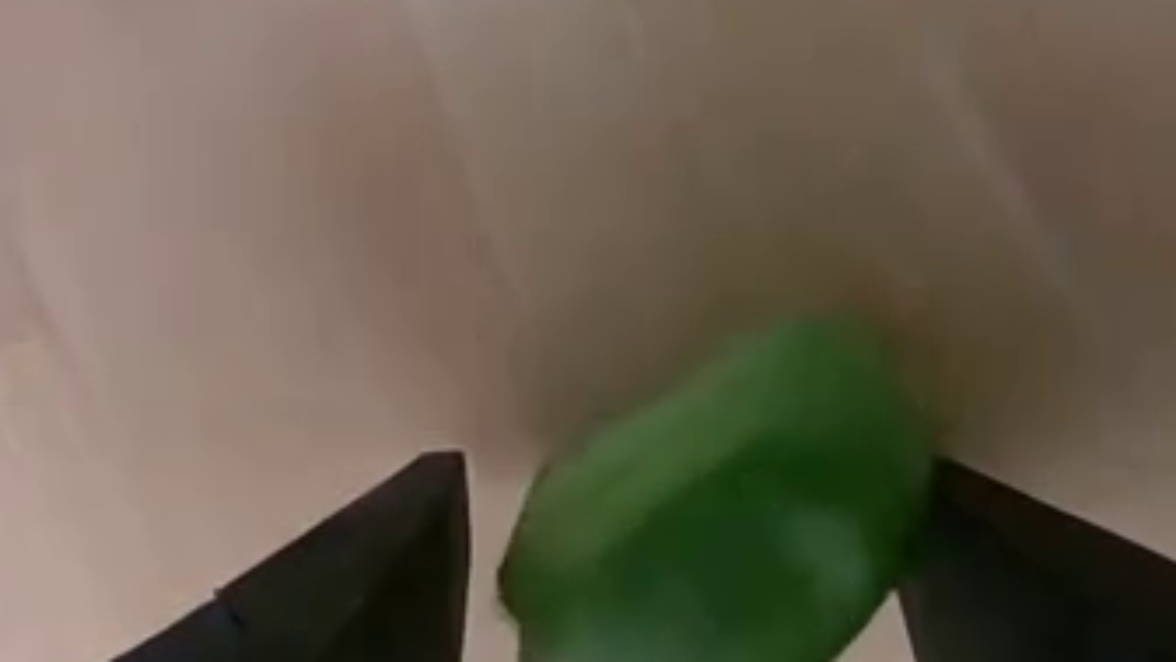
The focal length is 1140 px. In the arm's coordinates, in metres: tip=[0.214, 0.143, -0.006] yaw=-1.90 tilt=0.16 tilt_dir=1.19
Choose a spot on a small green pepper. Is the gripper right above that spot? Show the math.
Small green pepper: at (712, 530)
Where the gripper would land: (702, 510)
Error right in the picture ≈ 0.002 m
Error up in the picture ≈ 0.007 m
Picture right, in the arm's axes = (cos(yaw), sin(yaw)) = (cos(-1.90), sin(-1.90)) = (-0.323, -0.946)
Picture up, in the arm's axes = (-sin(yaw), cos(yaw)) = (0.946, -0.323)
Move = error right * picture right + error up * picture up = 0.002 * (-0.323, -0.946) + 0.007 * (0.946, -0.323) = (0.006, -0.004) m
New position = tip + move = (0.214, 0.143) + (0.006, -0.004) = (0.220, 0.139) m
Length of the move = sqrt(0.006^2 + (-0.004)^2) = 0.007 m
Lined up (within 0.02 m)? 0.007 < 0.02, so yes
